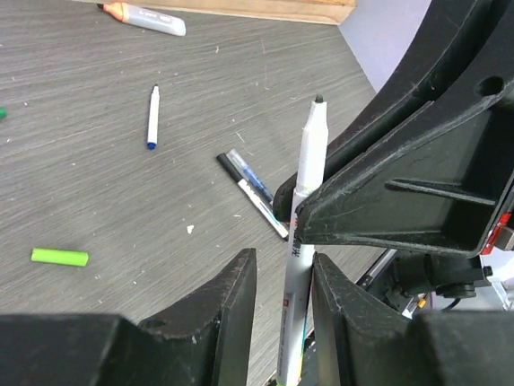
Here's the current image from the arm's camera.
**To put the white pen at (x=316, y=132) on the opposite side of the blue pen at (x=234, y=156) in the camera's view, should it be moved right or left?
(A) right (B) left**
B

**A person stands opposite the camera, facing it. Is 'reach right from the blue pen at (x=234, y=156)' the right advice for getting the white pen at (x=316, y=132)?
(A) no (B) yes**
A

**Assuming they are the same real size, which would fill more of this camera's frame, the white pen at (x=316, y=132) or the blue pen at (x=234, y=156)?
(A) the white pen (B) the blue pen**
A

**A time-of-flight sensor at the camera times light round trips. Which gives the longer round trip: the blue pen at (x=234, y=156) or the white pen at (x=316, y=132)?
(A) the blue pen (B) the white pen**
A

